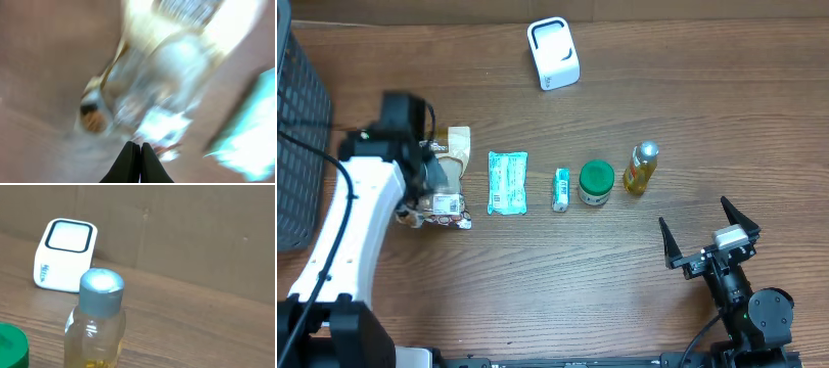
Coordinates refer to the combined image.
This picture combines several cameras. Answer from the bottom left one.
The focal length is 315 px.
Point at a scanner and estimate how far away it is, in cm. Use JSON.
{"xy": [66, 253], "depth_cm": 50.9}
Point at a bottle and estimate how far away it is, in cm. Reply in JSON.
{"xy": [94, 361], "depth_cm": 22.5}
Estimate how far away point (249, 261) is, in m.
0.59
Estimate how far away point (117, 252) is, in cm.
66.4
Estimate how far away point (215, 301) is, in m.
0.58
